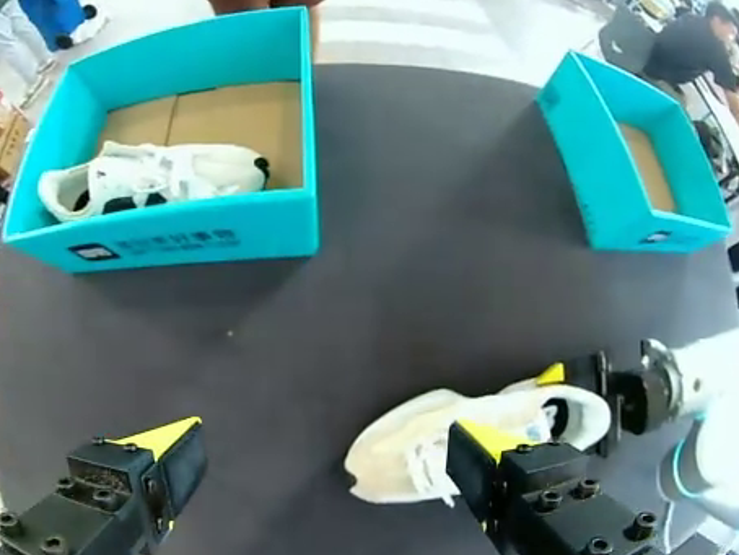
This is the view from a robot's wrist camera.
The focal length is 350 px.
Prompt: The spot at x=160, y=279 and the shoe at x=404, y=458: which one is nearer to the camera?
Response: That would be the shoe at x=404, y=458.

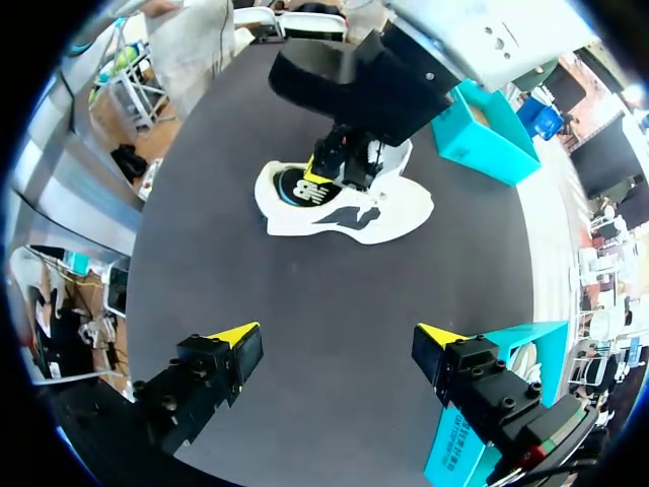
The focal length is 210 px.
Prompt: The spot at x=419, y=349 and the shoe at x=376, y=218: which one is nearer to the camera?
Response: That would be the spot at x=419, y=349.

